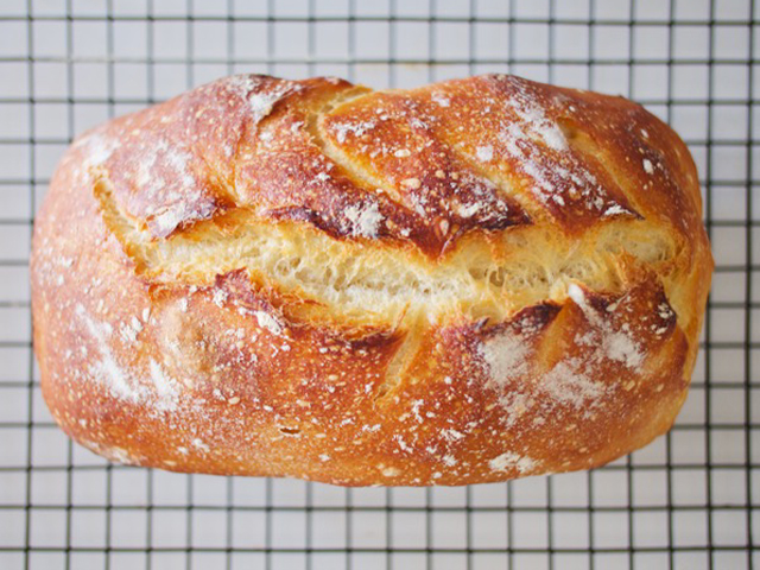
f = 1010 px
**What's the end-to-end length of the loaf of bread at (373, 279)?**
22.5 cm

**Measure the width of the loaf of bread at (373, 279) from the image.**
13.2 cm

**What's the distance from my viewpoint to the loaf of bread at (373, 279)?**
33.3 cm

